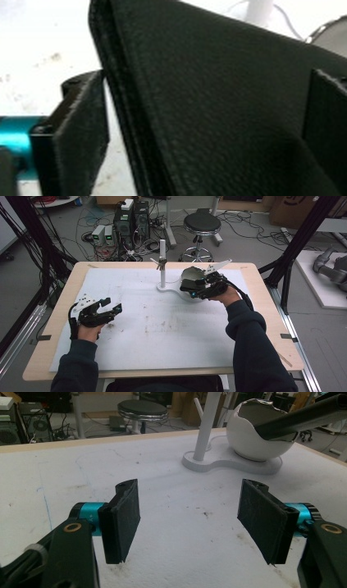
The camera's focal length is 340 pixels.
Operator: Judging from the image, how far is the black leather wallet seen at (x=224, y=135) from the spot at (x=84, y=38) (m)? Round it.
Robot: about 0.24 metres
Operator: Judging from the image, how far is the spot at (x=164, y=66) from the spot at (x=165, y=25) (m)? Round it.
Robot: about 0.02 metres
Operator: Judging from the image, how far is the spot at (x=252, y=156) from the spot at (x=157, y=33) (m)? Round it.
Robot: about 0.05 metres
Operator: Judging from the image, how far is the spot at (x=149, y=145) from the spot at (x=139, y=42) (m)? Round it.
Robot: about 0.03 metres
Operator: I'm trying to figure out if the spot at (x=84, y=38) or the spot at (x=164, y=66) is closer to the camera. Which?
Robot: the spot at (x=164, y=66)
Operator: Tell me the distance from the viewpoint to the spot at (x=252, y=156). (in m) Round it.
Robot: about 0.09 metres
